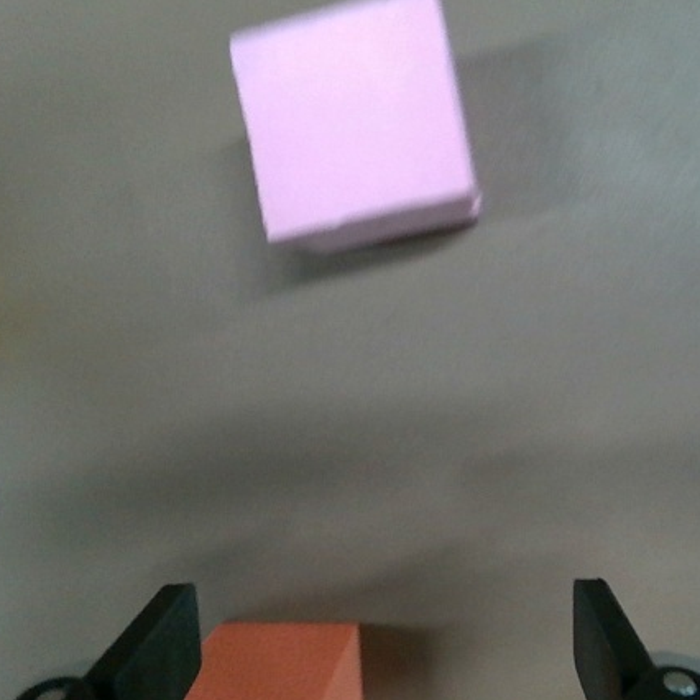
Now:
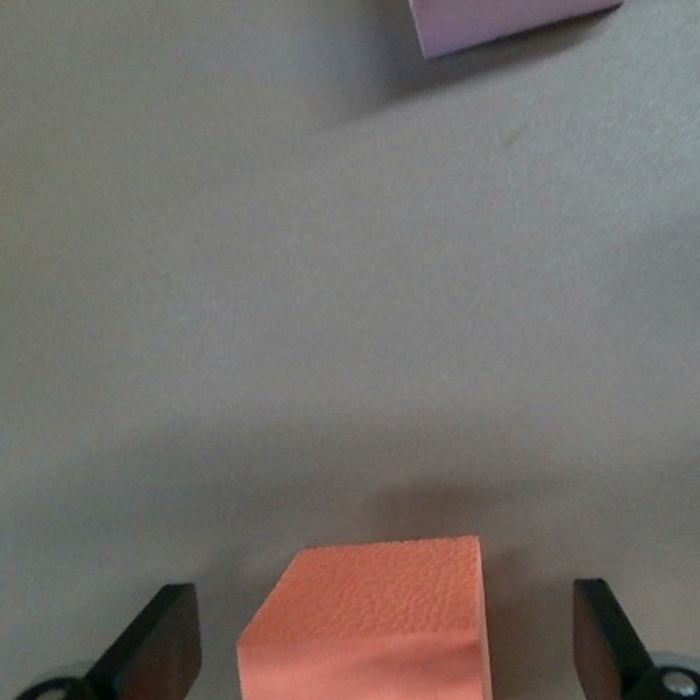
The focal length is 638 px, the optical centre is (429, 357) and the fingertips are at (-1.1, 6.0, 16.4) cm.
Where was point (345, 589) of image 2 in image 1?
[244, 665]
